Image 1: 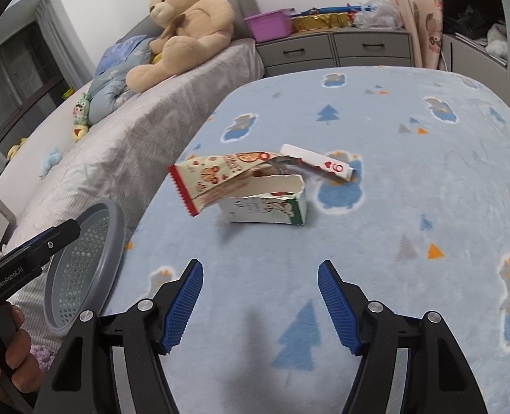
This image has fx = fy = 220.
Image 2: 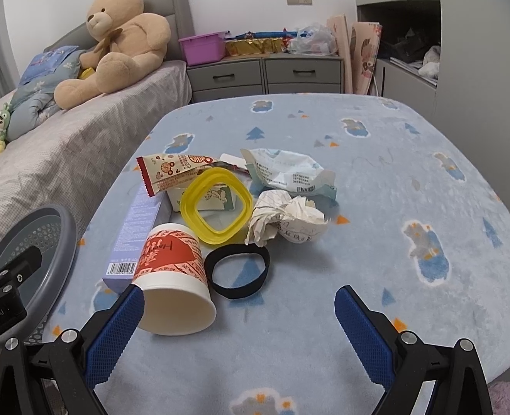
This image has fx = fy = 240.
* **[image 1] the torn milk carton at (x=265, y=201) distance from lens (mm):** 181
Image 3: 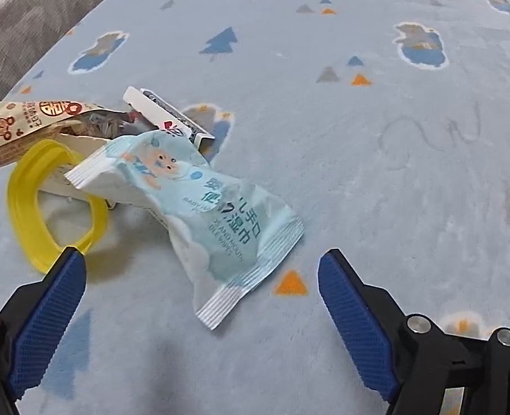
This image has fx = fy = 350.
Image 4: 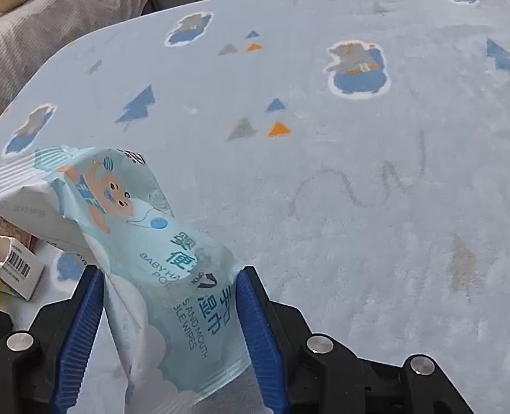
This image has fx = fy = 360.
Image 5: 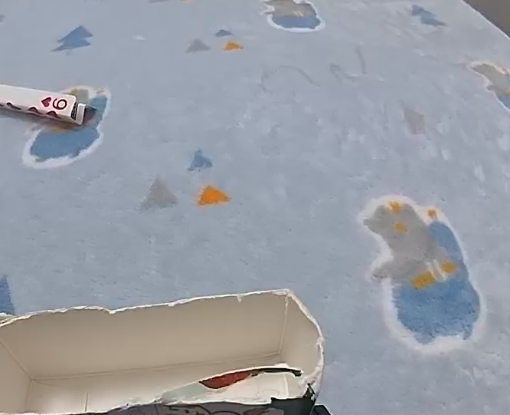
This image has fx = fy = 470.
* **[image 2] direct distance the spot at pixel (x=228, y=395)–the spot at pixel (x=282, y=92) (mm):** 1459
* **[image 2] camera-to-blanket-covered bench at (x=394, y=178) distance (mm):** 305
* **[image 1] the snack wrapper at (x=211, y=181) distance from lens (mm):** 181
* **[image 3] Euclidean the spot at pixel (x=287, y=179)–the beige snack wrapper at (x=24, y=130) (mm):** 173
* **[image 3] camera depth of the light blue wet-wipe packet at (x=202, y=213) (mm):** 152
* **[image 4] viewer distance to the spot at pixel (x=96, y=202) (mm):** 111
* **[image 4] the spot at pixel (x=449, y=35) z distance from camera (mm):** 287
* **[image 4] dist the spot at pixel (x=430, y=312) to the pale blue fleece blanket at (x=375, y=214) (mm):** 63
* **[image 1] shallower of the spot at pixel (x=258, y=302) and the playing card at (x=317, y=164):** spot at pixel (x=258, y=302)
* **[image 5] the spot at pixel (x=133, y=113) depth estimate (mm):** 294
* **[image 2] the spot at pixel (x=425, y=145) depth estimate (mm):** 374
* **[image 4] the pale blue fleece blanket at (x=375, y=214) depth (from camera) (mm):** 195
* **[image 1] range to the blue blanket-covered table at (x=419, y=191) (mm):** 165
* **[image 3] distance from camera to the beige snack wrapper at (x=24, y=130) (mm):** 182
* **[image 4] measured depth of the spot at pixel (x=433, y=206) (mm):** 190
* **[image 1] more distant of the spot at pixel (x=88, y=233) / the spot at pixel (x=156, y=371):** spot at pixel (x=88, y=233)
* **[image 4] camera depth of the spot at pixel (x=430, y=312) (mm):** 155
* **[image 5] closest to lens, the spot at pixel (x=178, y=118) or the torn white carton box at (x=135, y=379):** torn white carton box at (x=135, y=379)
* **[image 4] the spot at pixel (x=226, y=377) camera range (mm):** 128
